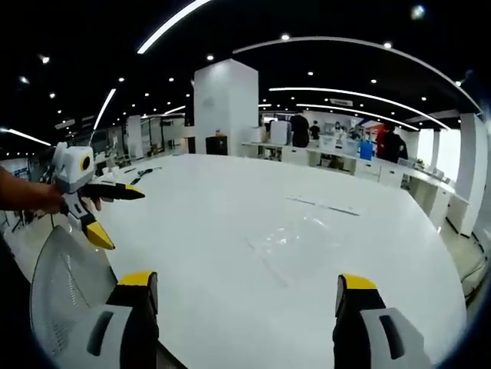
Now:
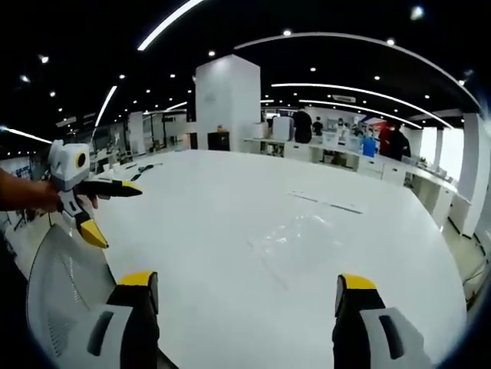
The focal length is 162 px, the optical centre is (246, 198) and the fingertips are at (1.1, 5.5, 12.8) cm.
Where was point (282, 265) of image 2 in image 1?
[282, 265]
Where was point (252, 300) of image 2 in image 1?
[254, 299]
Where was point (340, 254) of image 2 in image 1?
[338, 255]
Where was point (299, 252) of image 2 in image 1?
[298, 253]
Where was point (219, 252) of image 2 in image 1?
[221, 253]
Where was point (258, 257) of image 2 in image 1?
[258, 257]
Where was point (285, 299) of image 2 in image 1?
[286, 298]
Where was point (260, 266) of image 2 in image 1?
[260, 267]
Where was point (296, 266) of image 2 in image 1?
[296, 266]
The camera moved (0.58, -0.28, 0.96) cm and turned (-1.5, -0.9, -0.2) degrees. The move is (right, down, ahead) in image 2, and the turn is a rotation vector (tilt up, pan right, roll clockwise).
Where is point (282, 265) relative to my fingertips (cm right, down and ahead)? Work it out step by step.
Same point in image 1: (282, 265)
Lens distortion: small
Without the rotation = (282, 265) rotated by (1.5, 0.9, 0.2) degrees = (284, 260)
Shift in y = 260 - 265 = -5 px, too small to triangulate
Depth ≈ 28.7 cm
Right of the camera ≈ 6.7 cm
Down from the camera ≈ 12.8 cm
From the fingertips = (right, down, depth) - fingertips = (6.7, 12.8, 28.7) - (1.1, 5.5, 12.8) = (5.6, 7.3, 15.9) cm
Is that point where the fingertips would close? no
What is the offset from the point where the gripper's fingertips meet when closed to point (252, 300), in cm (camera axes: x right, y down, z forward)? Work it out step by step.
Same point in image 1: (254, 299)
Lens distortion: too large to triangulate
Depth ≈ 21.9 cm
Right of the camera ≈ 0.9 cm
Down from the camera ≈ 16.2 cm
From the fingertips = (right, down, depth) - fingertips = (0.9, 16.2, 21.9) - (1.1, 5.5, 12.8) = (-0.2, 10.7, 9.1) cm
Is that point where the fingertips would close? no
